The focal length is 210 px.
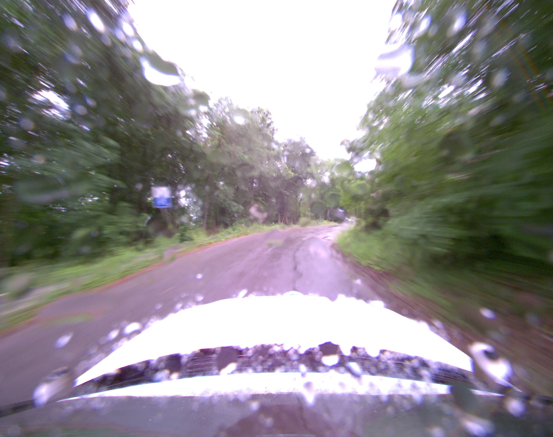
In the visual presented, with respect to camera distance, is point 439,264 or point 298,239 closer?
point 439,264

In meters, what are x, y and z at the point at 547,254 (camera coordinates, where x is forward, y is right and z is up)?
(3.02, 3.91, -0.53)

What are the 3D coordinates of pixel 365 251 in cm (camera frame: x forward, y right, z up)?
(701, 290, -114)

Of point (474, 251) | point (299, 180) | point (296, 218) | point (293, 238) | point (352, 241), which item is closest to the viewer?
point (474, 251)

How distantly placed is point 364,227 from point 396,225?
7255 mm

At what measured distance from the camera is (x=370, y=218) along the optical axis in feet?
35.8

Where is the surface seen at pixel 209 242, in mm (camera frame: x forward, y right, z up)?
(11633, -3969, -1413)

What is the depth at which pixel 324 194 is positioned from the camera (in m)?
63.1

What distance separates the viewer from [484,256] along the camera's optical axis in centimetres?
385

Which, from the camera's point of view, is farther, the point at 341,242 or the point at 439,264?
the point at 341,242

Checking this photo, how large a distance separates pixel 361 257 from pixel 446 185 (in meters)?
3.27

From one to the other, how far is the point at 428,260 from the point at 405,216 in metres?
1.17

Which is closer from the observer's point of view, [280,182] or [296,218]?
[280,182]

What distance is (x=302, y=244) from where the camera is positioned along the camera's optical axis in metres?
11.8

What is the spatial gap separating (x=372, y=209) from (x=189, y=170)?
15264 millimetres

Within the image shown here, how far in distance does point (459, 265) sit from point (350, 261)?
3.37 m

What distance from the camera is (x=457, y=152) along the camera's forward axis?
149 inches

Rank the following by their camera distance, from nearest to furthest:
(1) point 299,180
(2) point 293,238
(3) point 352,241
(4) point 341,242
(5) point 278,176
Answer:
(3) point 352,241 → (4) point 341,242 → (2) point 293,238 → (1) point 299,180 → (5) point 278,176

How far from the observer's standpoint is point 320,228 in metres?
28.0

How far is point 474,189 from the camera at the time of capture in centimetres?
344

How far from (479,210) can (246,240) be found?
39.7 ft

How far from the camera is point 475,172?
13.2 ft

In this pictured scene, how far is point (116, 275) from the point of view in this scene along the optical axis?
18.0 feet
